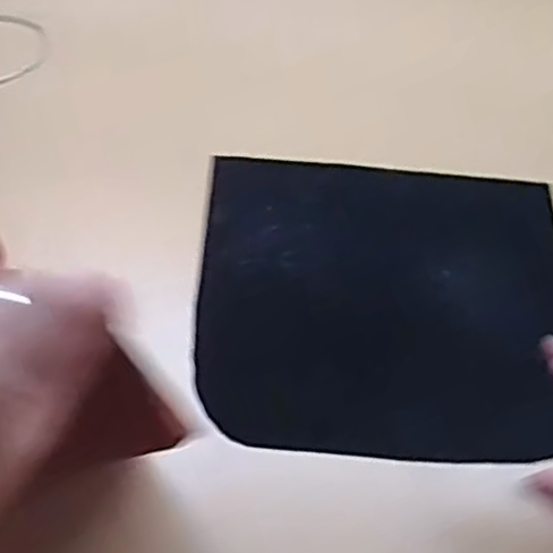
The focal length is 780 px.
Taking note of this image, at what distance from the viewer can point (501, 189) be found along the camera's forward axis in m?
0.608

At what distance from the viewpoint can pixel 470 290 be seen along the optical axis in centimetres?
55.7

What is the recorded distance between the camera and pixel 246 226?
0.580m

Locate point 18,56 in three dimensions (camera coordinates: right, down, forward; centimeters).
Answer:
(-22.2, -18.9, 67.7)

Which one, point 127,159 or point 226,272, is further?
point 127,159

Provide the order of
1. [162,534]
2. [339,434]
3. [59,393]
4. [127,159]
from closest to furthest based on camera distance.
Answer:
[59,393] → [162,534] → [339,434] → [127,159]

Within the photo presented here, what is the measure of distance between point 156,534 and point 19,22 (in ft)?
1.570

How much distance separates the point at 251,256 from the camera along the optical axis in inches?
22.60

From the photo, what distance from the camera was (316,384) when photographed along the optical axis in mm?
554

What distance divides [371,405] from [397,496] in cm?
9.6

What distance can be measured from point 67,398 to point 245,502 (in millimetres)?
198

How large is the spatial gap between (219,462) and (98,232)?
0.651 ft

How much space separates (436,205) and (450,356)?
118mm

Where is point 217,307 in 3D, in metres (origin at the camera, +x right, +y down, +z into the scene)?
(-0.042, 0.023, 0.549)

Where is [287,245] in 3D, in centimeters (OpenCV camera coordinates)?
(0.8, -2.3, 58.1)

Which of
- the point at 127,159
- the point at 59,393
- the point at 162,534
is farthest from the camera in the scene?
the point at 127,159

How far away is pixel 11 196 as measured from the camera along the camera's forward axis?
58.3 cm

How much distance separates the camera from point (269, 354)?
1.821 ft

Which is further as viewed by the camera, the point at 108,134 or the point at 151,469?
the point at 108,134

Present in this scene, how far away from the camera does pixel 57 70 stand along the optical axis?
674 millimetres

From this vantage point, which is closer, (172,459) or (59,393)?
(59,393)

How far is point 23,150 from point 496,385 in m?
0.401

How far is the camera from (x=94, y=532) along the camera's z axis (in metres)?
0.444
